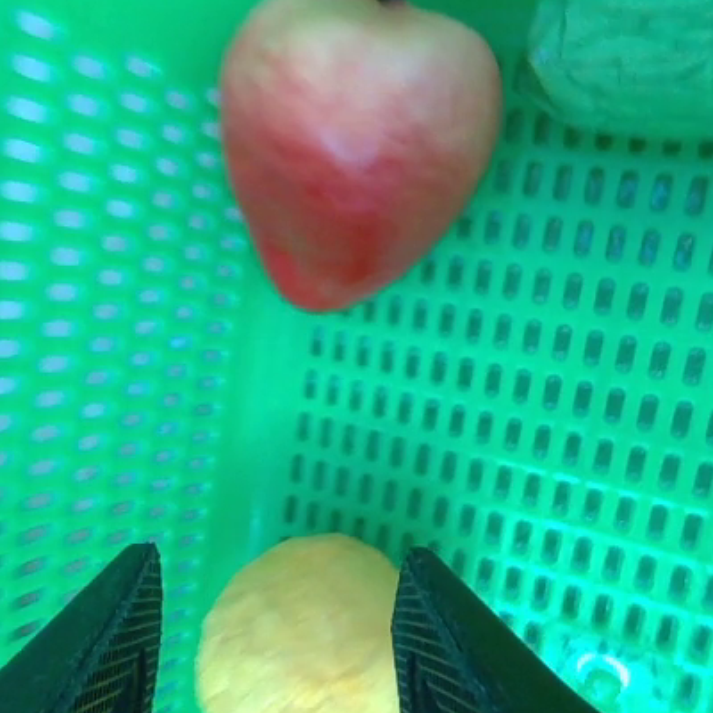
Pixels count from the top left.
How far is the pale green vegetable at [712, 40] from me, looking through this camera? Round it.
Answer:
Estimated at 12 centimeters.
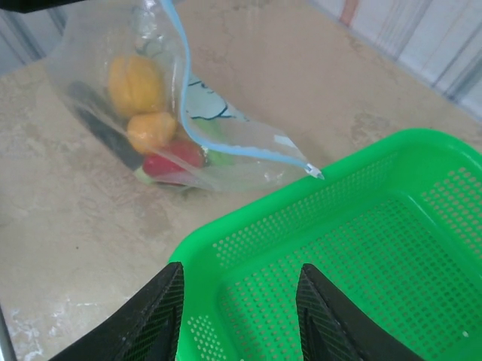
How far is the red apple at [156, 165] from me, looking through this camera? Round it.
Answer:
Estimated at 35 centimeters.
